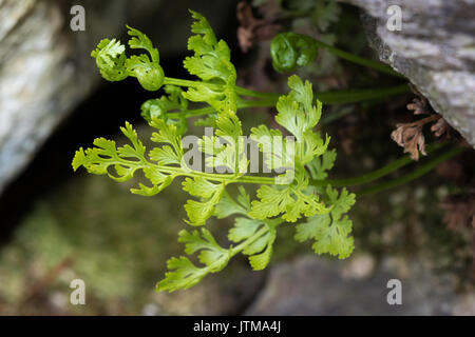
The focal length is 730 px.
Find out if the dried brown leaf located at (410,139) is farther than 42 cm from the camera no
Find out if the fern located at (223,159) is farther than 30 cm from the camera no
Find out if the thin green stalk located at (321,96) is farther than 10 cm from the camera yes
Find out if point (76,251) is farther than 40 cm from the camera no
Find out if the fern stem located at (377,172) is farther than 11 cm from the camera yes
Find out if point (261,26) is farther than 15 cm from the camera yes
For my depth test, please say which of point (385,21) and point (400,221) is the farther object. point (400,221)
